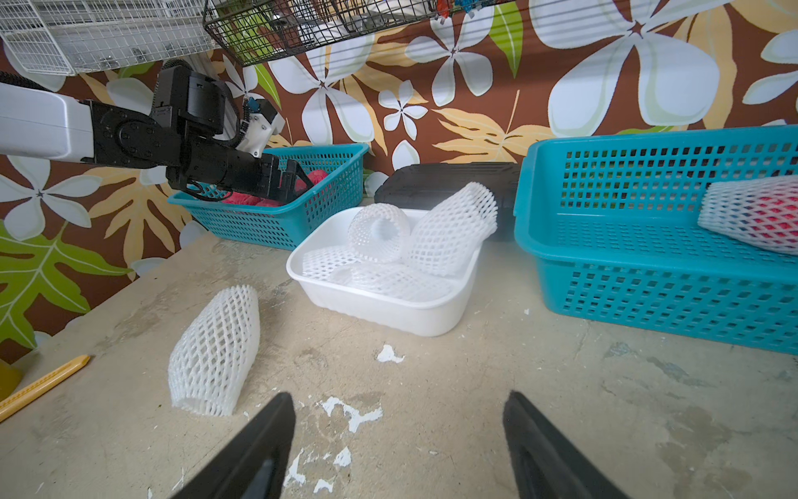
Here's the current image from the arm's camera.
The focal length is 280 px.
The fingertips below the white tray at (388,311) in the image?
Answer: Yes.
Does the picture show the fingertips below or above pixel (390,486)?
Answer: Above.
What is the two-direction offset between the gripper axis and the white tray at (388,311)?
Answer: Left: 0.012 meters, down: 0.105 meters.
